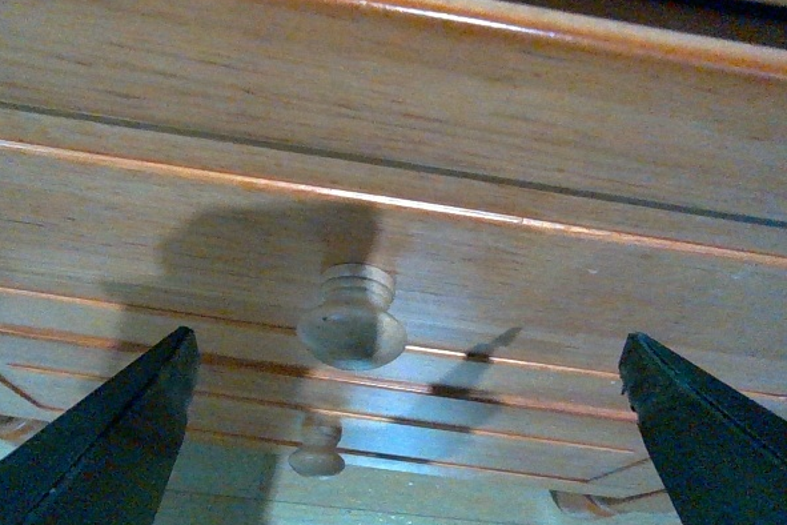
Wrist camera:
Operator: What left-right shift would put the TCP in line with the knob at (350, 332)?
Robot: Left: 1.1 centimetres
